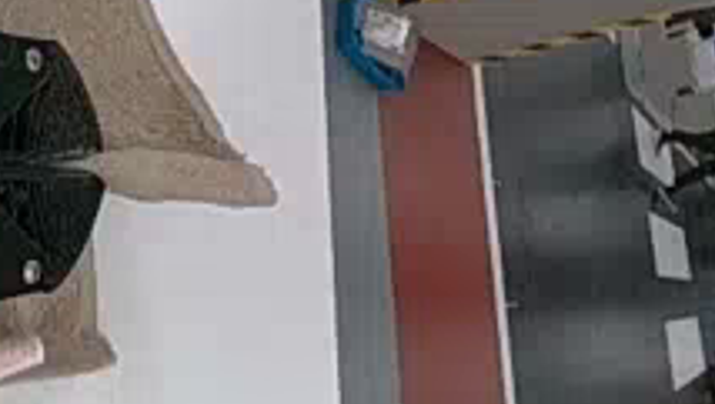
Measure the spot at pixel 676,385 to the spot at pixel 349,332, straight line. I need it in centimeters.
500.1 cm
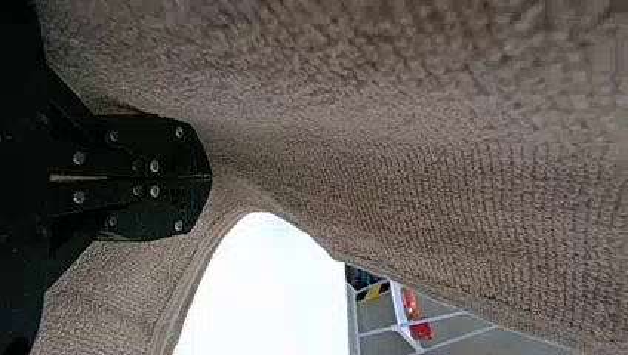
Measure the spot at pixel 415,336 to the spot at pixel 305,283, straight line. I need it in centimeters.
160.6 cm
